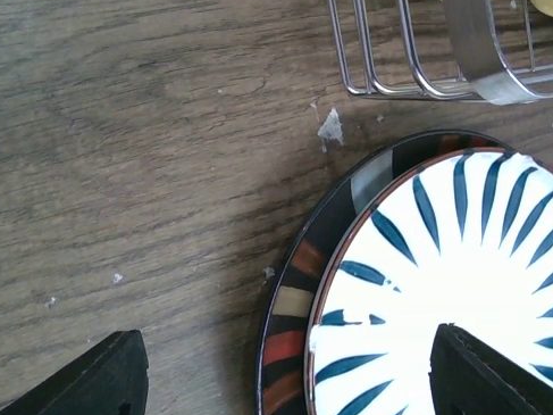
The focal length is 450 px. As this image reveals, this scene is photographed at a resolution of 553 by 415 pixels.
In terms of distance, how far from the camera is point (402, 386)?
22.7 centimetres

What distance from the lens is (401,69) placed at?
24.0 cm

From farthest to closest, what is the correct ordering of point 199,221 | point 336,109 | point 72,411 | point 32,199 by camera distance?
point 336,109
point 199,221
point 32,199
point 72,411

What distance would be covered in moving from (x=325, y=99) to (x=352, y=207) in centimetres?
5.8

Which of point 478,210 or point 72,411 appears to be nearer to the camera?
point 72,411

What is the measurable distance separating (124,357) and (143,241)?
0.112 meters

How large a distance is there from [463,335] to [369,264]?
127 mm

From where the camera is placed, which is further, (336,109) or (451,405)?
(336,109)

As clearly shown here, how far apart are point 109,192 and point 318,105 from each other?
0.107 metres

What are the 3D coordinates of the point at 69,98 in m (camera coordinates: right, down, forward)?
(-0.082, -0.043, 0.175)

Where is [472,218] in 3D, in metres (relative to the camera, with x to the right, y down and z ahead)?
(0.105, 0.006, 0.235)

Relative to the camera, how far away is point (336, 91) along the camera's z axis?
22.4 cm

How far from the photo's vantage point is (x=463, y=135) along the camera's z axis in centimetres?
22.4

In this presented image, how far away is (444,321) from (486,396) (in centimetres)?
18.1

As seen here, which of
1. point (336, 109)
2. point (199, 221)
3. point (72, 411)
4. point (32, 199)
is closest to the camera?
point (72, 411)

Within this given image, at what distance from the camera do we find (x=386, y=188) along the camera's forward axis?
203 millimetres

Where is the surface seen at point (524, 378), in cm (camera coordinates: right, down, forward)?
(3.9, 2.7, 6.9)

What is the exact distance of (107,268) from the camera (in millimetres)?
185

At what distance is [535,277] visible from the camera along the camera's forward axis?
0.255 meters

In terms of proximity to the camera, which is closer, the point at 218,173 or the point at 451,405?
the point at 451,405

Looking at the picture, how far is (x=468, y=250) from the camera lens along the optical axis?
237 millimetres

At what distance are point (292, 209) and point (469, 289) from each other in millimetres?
109

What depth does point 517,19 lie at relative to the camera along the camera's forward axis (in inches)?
10.82
